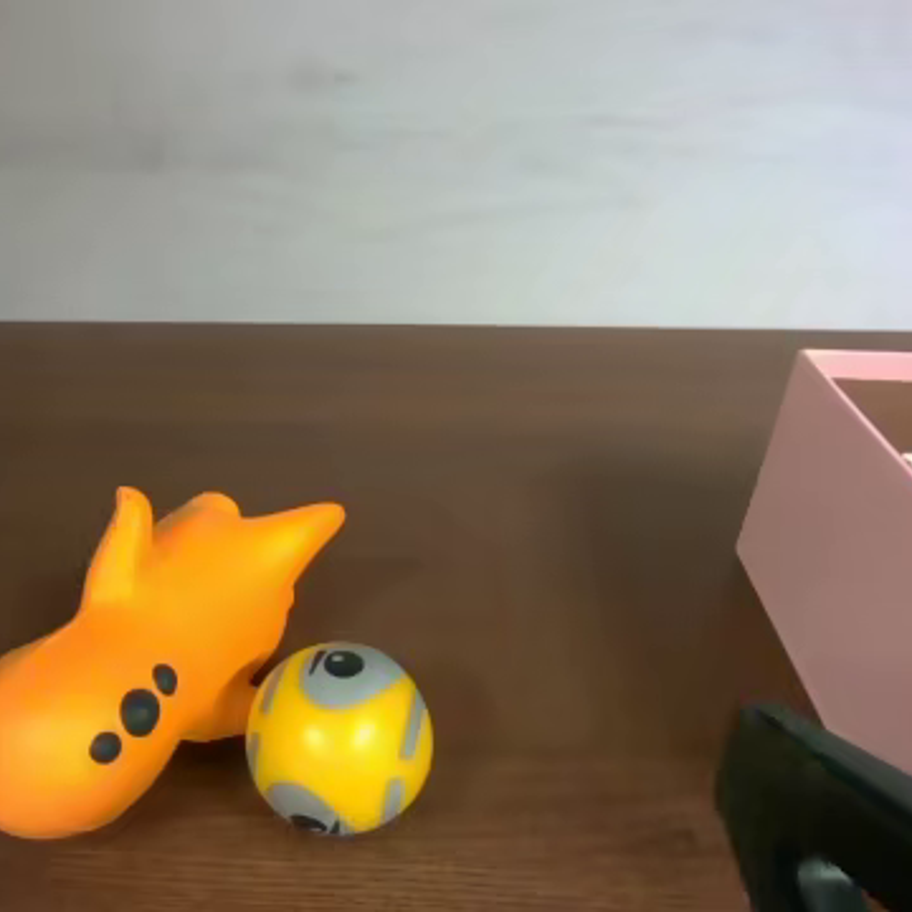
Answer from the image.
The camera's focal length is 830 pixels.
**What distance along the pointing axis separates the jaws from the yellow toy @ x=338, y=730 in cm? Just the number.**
10.9

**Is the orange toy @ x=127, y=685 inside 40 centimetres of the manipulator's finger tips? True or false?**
true

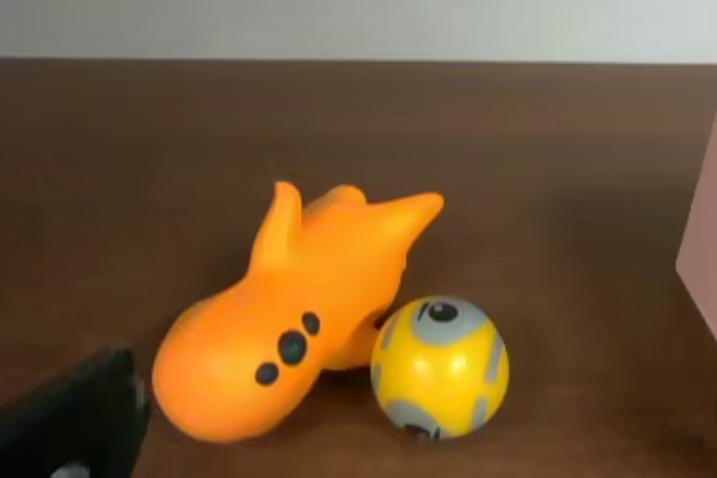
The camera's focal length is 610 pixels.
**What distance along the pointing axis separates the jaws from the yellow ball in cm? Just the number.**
10.5

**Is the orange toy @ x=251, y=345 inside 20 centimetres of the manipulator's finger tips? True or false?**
true

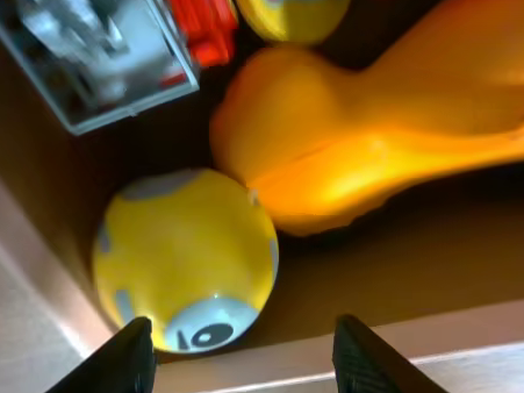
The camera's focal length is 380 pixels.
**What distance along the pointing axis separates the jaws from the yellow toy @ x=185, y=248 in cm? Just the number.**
2.1

